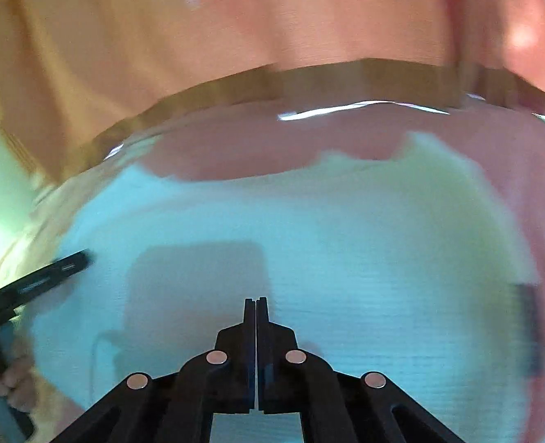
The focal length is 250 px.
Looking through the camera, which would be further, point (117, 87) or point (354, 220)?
point (117, 87)

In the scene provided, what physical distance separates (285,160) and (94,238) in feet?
0.775

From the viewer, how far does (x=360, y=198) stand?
18.8 centimetres

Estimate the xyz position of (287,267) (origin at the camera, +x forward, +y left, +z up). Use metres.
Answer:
(0.157, -0.009, -0.029)

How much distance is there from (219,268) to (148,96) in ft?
1.359

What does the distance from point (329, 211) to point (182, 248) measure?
0.387ft

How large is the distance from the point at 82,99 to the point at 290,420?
0.607 m

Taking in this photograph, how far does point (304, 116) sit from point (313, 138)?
0.081 meters

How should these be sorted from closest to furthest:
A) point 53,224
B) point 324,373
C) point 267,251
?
point 324,373 < point 267,251 < point 53,224

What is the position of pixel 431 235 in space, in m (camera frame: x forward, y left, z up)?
(0.147, -0.108, -0.007)

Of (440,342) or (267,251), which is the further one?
(267,251)

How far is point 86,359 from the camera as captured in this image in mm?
130

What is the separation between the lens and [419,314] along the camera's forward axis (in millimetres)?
114

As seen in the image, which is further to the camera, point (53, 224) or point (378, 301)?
point (53, 224)

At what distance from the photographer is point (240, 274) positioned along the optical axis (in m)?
0.161

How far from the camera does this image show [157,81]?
15.07 inches

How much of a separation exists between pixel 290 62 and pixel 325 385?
35.1 cm

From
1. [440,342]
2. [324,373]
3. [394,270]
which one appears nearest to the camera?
[324,373]

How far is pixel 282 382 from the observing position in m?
0.068

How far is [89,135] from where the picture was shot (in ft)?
1.434

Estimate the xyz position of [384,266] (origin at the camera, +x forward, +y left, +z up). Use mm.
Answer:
(140, -68, -26)

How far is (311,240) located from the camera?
169mm

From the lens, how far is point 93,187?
41.2 centimetres
